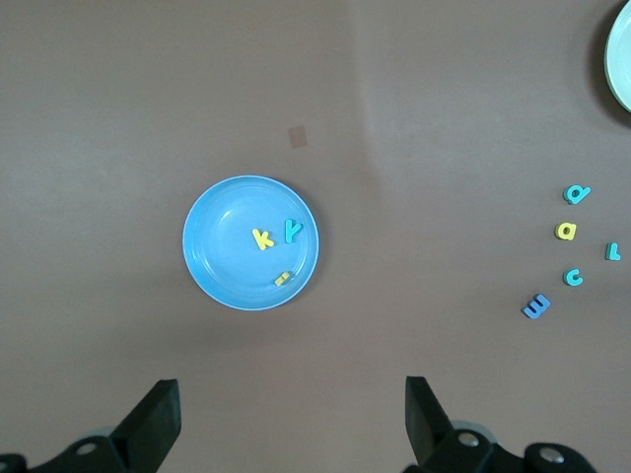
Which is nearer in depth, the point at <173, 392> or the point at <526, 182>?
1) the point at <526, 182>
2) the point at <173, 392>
2
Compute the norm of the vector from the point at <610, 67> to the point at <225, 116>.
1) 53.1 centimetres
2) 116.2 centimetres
1
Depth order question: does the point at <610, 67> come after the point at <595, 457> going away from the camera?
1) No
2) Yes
1
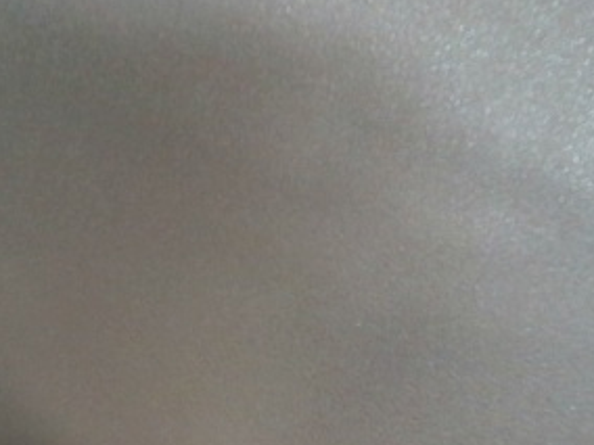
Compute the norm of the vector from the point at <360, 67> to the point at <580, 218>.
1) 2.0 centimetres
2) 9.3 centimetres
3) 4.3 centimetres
3
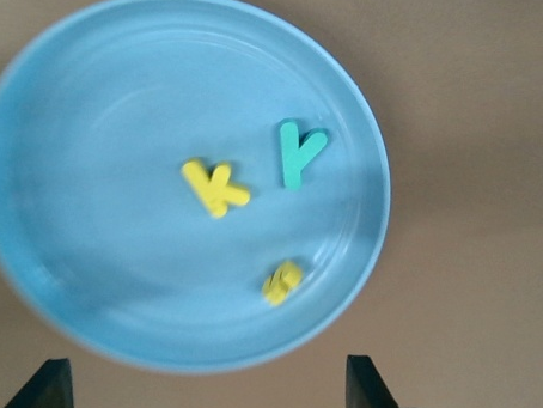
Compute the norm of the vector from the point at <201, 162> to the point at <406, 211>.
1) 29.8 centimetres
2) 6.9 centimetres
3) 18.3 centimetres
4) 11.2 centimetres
4
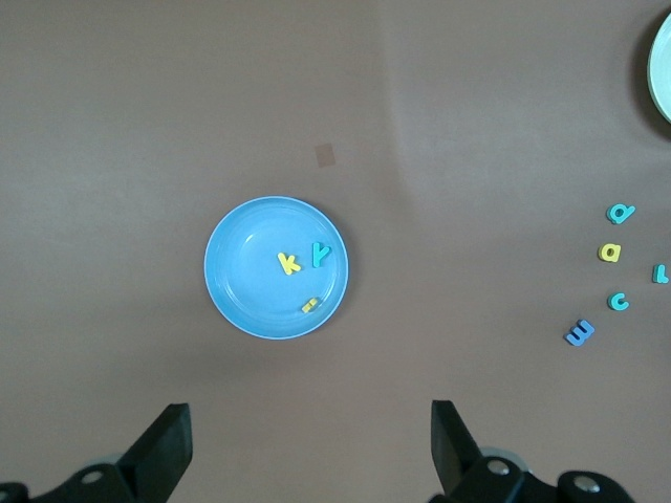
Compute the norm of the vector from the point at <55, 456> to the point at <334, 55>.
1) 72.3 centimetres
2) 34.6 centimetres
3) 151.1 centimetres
1
